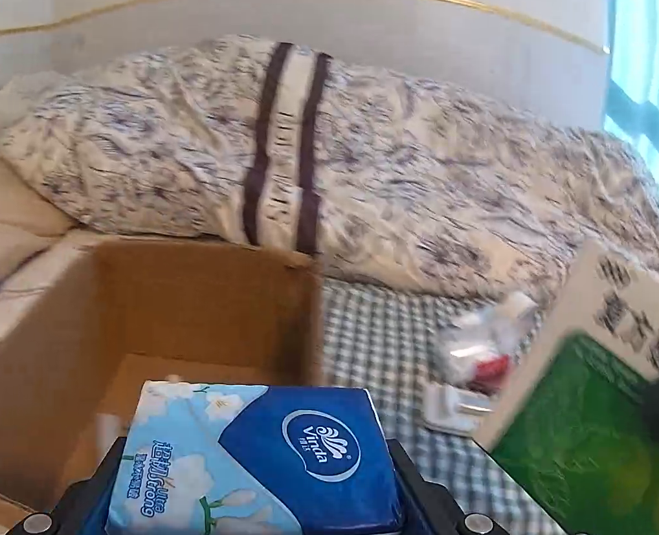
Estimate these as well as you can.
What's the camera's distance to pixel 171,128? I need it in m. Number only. 0.741
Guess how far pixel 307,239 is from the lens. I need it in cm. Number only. 57.5
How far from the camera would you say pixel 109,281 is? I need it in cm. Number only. 35.3
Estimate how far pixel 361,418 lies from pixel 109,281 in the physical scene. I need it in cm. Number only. 33.6
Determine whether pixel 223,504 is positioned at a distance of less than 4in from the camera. Yes.
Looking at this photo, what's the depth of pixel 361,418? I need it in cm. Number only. 10.5
